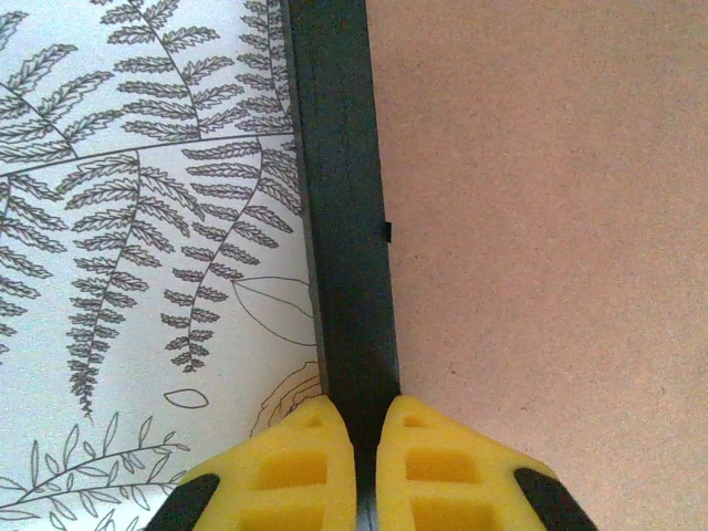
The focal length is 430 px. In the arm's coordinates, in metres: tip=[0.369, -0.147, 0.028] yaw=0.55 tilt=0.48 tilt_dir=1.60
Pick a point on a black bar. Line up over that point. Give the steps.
Black bar: pixel (325, 30)
Going straight down, the gripper lands at: (353, 405)
Gap right in the picture ≈ -0.008 m
Gap up in the picture ≈ 0.083 m
Picture right, in the arm's axes = (cos(yaw), sin(yaw)) = (cos(0.55), sin(0.55)) = (0.853, 0.523)
Picture up, in the arm's axes = (-sin(yaw), cos(yaw)) = (-0.523, 0.853)
Move = gap right · picture right + gap up · picture up = -0.008 · (0.853, 0.523) + 0.083 · (-0.523, 0.853) = (-0.050, 0.067) m
Goal = tip + move = (0.369, -0.147) + (-0.050, 0.067) = (0.319, -0.080) m
Distance to move = √((-0.050)² + 0.067²) = 0.084 m
Lined up to begin with (within 0.02 m)? 0.084 ≥ 0.02, so no
